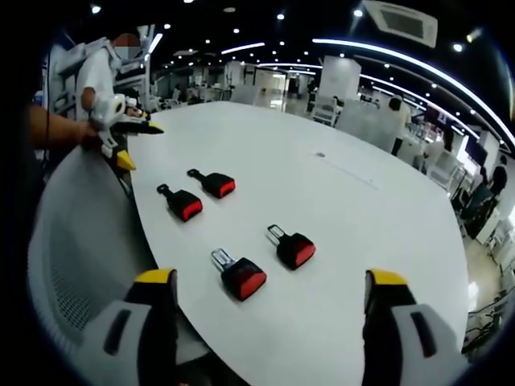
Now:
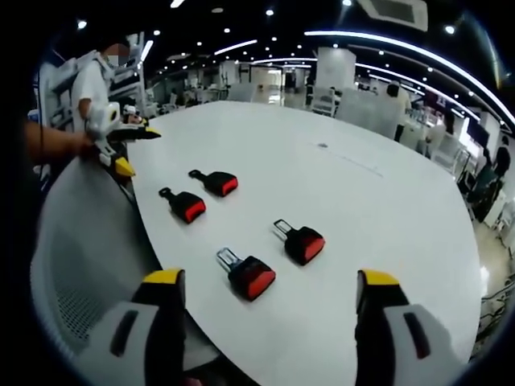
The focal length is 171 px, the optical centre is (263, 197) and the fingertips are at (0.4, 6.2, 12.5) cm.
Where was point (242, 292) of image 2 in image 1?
[234, 292]
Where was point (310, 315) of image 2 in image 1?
[298, 318]
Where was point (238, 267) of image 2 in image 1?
[231, 268]
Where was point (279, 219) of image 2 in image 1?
[273, 225]
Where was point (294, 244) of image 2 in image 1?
[285, 249]
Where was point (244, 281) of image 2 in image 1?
[236, 282]
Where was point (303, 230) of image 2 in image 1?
[295, 236]
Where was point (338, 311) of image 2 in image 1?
[326, 316]
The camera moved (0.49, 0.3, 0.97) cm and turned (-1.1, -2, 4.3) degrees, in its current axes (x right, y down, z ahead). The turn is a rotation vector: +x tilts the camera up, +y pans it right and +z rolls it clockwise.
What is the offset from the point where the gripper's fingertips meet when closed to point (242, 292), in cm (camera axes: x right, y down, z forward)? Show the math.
Same point in image 1: (234, 292)
Lens distortion: too large to triangulate
Estimated depth ~ 19.2 cm
Right of the camera ~ -2.6 cm
Down from the camera ~ 12.1 cm
Offset = (right, down, depth) - fingertips = (-2.6, 12.1, 19.2) - (0.4, 6.2, 12.5) = (-3.0, 5.9, 6.7) cm
Between the fingers? no
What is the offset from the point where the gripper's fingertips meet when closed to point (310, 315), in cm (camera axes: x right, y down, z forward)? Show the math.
Same point in image 1: (298, 318)
Lens distortion: too large to triangulate
Estimated depth ~ 17.3 cm
Right of the camera ~ 6.0 cm
Down from the camera ~ 15.1 cm
Offset = (right, down, depth) - fingertips = (6.0, 15.1, 17.3) - (0.4, 6.2, 12.5) = (5.6, 8.9, 4.8) cm
Between the fingers? no
